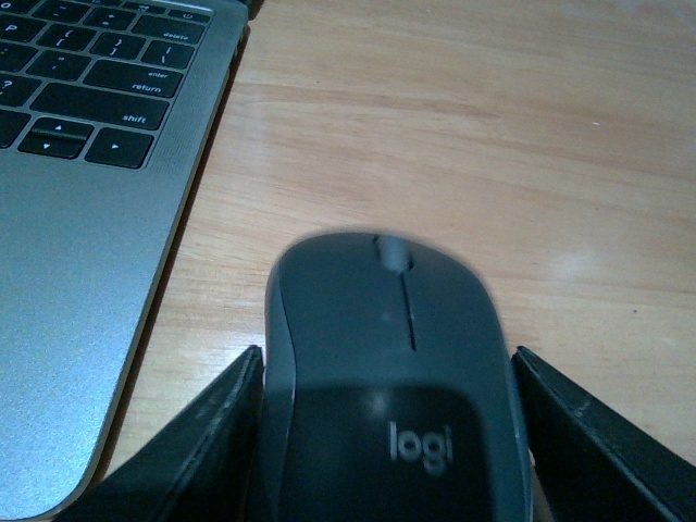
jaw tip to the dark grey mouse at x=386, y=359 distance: 0.6 inches
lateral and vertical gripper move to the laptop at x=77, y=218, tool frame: 3.2 inches left, then 0.9 inches up
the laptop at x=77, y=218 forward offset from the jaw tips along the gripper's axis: 1.3 inches
